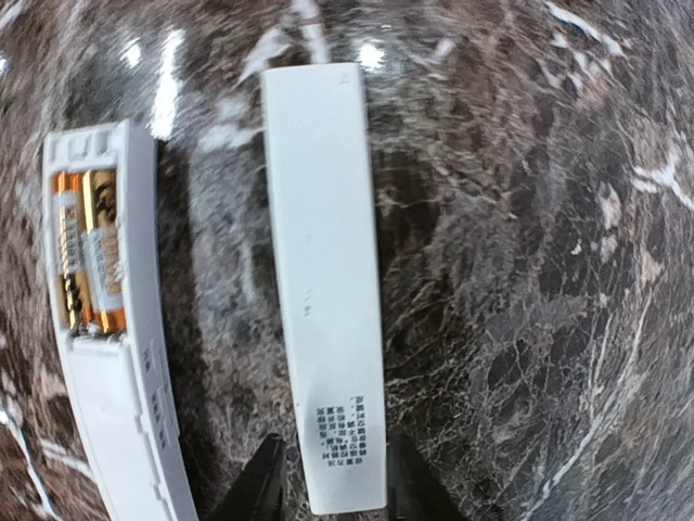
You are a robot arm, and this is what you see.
How far off is pixel (x=241, y=488) from whoever took this picture?

65 millimeters

How far does pixel (x=401, y=201) lie from the point of view of this shot?

108 millimeters

Tell me how far it is between pixel (x=401, y=201) and pixel (x=266, y=216).

40 millimeters

What's the camera's distance to pixel (x=516, y=112)?

105 millimeters

Next, the distance between pixel (x=516, y=112) and pixel (x=437, y=205).

43 millimeters

